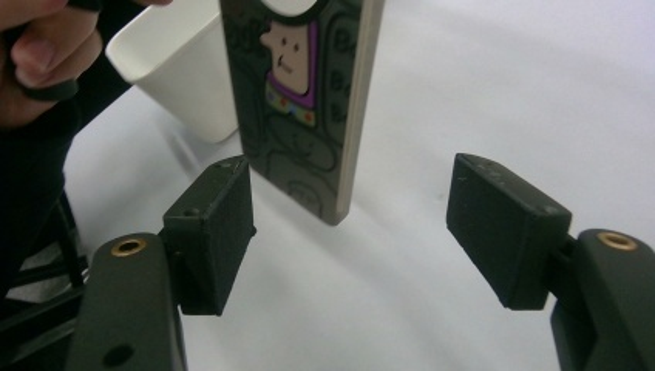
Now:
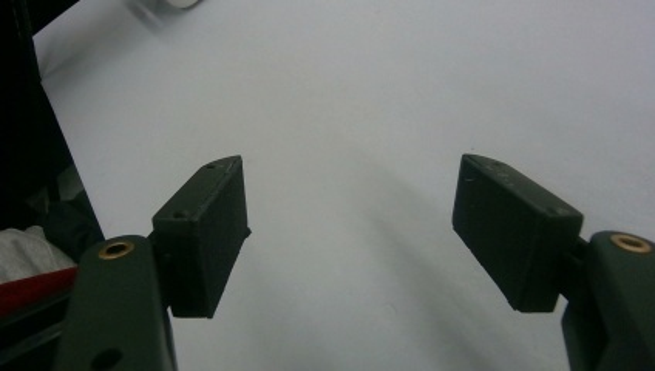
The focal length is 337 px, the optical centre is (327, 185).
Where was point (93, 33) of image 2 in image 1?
[123, 152]
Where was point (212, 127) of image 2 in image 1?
[258, 333]
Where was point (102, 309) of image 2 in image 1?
on the gripper
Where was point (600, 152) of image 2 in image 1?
out of view
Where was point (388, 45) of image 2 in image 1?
[460, 257]
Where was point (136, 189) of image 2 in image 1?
out of view
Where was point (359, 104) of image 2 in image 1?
[431, 347]
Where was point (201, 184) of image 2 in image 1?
on the gripper
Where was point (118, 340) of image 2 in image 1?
on the gripper
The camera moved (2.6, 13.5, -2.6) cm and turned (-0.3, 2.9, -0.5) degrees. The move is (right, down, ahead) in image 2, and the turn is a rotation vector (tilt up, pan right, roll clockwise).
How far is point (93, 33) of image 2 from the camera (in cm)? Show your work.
Match in image 1: (123, 152)
Lens distortion: small
With the camera's turn undone = (123, 152) rotated by (0.3, -2.9, 0.5) degrees = (99, 147)
Parallax in y = 147 - 33 = 114 px
Pixels from centre = 147 - 185 = -38 px
Depth = (focal length * move down - pixels from centre * move ahead) / parallax = (337 * 13.5 - (-38) * (-2.6)) / 114 = (4549.5 - 98.8) / 114 = 4450.7 / 114 = 39.0 cm
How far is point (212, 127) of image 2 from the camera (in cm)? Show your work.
Match in image 1: (258, 333)
Lens distortion: small
With the camera's turn undone = (258, 333) rotated by (0.3, -2.9, 0.5) degrees = (239, 332)
Parallax in y = 332 - 127 = 205 px
Pixels from centre = 332 - 185 = 147 px
Depth = (focal length * move down - pixels from centre * move ahead) / parallax = (337 * 13.5 - 147 * (-2.6)) / 205 = (4549.5 - (-382.2)) / 205 = 4931.7 / 205 = 24.1 cm
